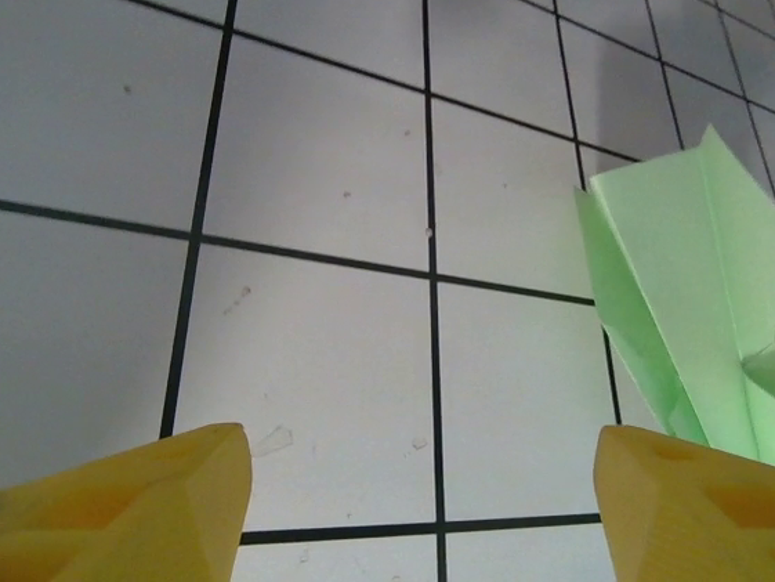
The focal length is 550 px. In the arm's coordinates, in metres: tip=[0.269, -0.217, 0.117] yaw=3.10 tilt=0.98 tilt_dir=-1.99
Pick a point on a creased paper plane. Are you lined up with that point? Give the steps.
Creased paper plane: pixel (685, 292)
Spot straight below the gripper: (260, 475)
Offset right in the picture ≈ 0.168 m
Offset up in the picture ≈ 0.077 m
Picture right, in the arm's axes = (cos(yaw), sin(yaw)) = (cos(3.10), sin(3.10)) = (-0.999, 0.042)
Picture up, in the arm's axes = (-sin(yaw), cos(yaw)) = (-0.042, -0.999)
Move = offset right × picture right + offset up × picture up = 0.168 × (-0.999, 0.042) + 0.077 × (-0.042, -0.999) = (-0.171, -0.070) m
Target = tip + move = (0.269, -0.217) + (-0.171, -0.070) = (0.098, -0.287) m
Length of the move = √((-0.171)² + (-0.070)²) = 0.185 m
Lined up (within 0.02 m)? 0.185 ≥ 0.02, so no
